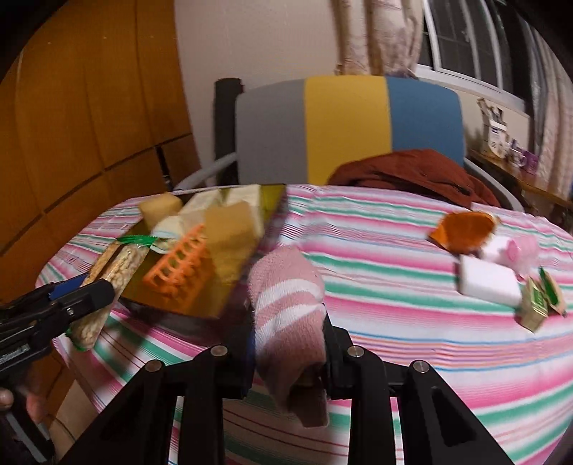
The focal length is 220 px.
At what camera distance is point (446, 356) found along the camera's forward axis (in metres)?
0.144

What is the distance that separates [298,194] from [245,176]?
0.728m

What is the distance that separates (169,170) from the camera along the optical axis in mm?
1182

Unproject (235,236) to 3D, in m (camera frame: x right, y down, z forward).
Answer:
(-0.051, -0.015, 0.224)

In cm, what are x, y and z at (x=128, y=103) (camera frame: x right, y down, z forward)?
(-84.6, -79.4, 74.9)

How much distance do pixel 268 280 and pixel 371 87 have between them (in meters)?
1.022

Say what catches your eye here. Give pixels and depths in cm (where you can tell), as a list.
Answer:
- pink-and-white sock (286, 282): 10.3 cm
- orange packet (462, 229): 23.2 cm
- striped tablecloth (394, 322): 18.7 cm
- rust-brown garment (411, 171): 42.1 cm
- small green-gold packet (537, 304)
- white block (487, 282)

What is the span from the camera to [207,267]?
292 mm

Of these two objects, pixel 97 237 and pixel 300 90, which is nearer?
pixel 97 237

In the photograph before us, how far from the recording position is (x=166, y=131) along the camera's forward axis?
1088 millimetres

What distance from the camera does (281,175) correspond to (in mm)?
1018

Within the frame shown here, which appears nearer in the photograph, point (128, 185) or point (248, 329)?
point (248, 329)

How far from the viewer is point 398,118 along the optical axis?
2.385 feet

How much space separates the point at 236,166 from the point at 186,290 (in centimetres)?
99.5

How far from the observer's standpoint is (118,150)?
2.605 ft

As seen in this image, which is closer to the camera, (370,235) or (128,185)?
(370,235)

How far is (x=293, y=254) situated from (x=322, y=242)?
18.7 cm

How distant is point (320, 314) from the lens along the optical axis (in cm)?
9.1
